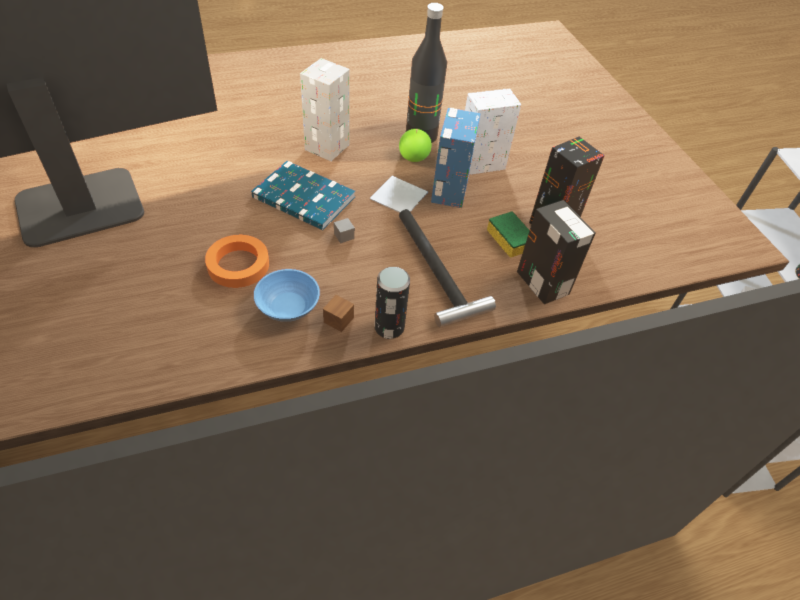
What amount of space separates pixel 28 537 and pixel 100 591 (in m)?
0.218

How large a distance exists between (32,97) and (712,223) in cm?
131.7

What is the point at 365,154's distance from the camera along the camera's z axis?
140.2 centimetres

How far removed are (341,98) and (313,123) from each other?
0.082m

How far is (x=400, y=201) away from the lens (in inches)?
51.30

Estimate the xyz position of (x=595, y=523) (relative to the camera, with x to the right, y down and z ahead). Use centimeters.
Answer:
(44.7, 51.1, 142.1)

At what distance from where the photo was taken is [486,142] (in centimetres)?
132.2

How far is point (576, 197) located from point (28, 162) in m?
1.130

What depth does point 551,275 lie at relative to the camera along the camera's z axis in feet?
3.606

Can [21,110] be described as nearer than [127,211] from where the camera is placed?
Yes

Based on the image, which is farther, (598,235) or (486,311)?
(598,235)

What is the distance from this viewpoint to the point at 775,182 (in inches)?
117.77

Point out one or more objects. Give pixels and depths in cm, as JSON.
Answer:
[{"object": "bottle", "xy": [428, 78], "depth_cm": 131.1}, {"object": "cube", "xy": [344, 230], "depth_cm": 119.8}]

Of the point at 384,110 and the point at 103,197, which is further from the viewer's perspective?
the point at 384,110

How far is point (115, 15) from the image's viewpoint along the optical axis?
39.87 inches

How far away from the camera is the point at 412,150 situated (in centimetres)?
135.0

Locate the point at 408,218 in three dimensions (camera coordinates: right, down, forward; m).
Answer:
(0.017, -0.162, 1.240)

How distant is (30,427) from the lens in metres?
0.930
